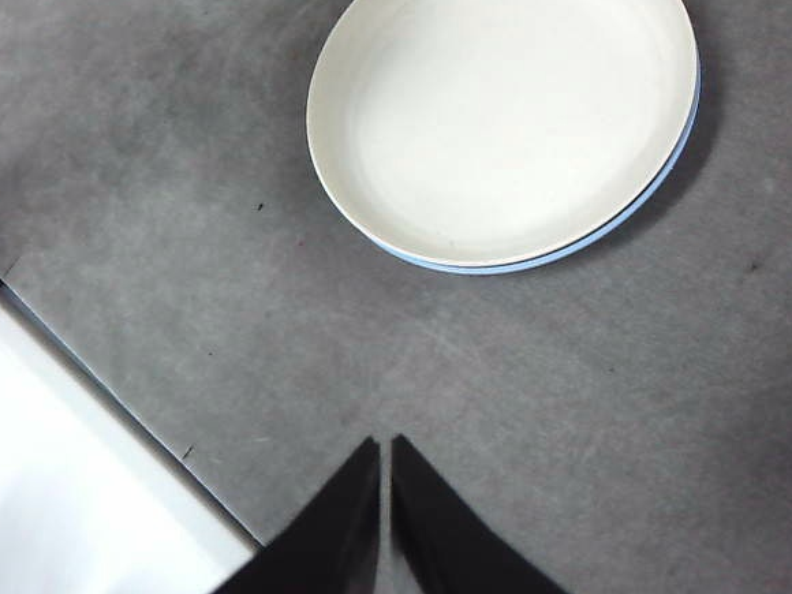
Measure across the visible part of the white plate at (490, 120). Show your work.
Real size: about 20.5 cm
Edges: (307, 126), (688, 126)
Size in the image = 688 - 307 = 381 px
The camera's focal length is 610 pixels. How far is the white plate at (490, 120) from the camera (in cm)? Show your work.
Distance = focal length * real size / size in the image = 610 * 20.5 / 381 = 32.8 cm
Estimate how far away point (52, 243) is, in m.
0.453
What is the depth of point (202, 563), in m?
0.338
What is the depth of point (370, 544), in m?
0.101
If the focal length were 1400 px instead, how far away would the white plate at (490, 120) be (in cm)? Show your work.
Distance = focal length * real size / size in the image = 1400 * 20.5 / 381 = 75.3 cm
